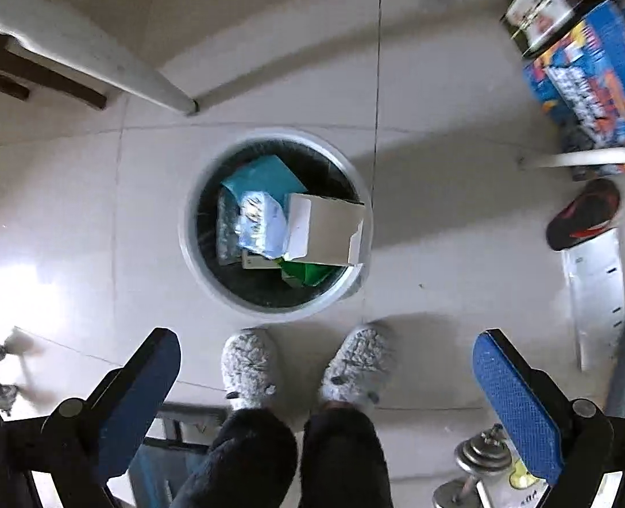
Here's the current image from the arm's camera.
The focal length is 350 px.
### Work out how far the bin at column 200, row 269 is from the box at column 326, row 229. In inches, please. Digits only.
7

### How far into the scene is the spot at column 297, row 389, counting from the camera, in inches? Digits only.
29

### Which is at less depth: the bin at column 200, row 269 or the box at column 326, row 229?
box

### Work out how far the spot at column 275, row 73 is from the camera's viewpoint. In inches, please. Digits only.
27

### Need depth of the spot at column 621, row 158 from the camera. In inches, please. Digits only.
12

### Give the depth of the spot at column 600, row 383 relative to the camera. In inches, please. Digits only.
26

